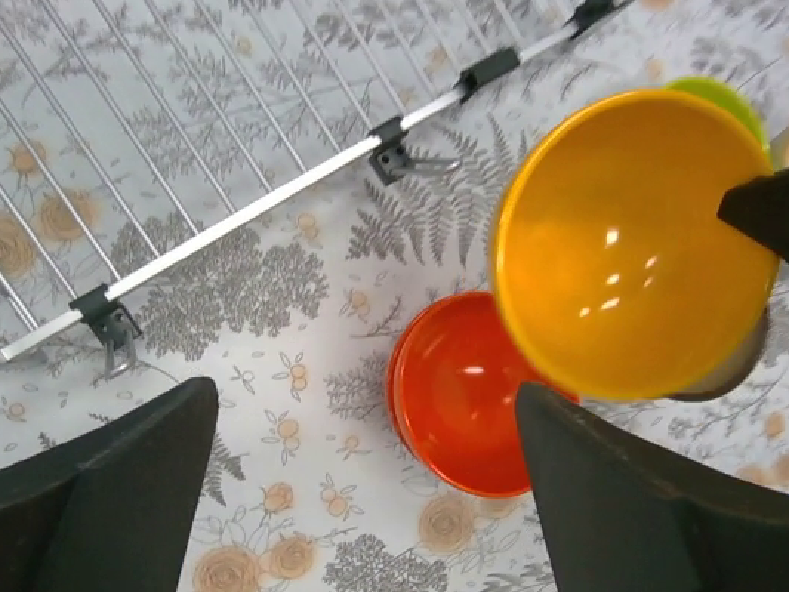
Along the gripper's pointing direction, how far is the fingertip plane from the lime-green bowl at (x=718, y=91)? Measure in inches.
approx. 11.7 in
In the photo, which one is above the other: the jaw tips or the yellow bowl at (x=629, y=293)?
the yellow bowl at (x=629, y=293)
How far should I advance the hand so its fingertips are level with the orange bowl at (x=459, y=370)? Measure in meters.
approx. 0.131 m
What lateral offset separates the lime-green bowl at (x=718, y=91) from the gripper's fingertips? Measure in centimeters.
right by 23.9 cm
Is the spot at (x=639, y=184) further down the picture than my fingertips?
no
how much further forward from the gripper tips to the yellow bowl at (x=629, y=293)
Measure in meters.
approx. 0.084 m
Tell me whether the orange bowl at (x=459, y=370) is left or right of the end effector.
right
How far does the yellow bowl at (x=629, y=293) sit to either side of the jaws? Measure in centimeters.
right by 11.0 cm
